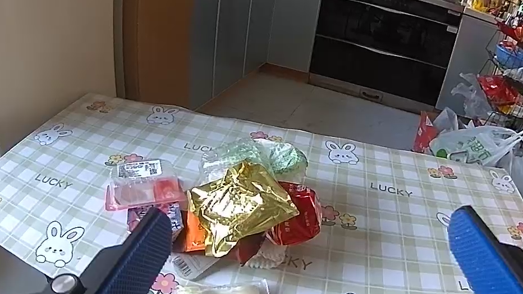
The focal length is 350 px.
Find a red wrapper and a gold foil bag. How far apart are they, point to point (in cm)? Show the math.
Red wrapper: at (303, 228), depth ≈ 47.9 cm
Gold foil bag: at (241, 205), depth ≈ 43.8 cm
Difference in the image plane ≈ 9.2 cm
Depth difference = 47.9 - 43.8 = 4.1 cm
Straight-line distance = √(difference in the image plane² + depth difference²) = √(9.2² + 4.1²) = 10.1 cm
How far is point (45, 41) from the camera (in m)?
0.672
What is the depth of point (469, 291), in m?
0.478
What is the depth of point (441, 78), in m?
2.161
